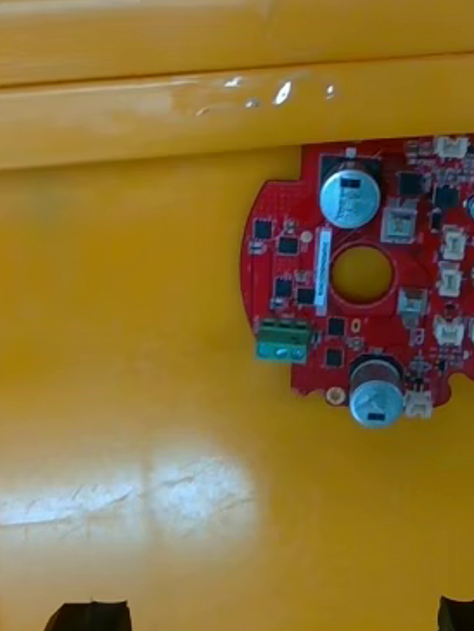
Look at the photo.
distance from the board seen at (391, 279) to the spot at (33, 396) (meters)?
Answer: About 0.122 m, straight-line.
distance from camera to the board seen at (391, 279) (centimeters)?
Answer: 20.8 cm.
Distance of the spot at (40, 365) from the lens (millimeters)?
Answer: 224 mm from the camera.
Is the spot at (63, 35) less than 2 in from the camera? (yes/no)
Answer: No
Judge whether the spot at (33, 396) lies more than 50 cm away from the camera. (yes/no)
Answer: No
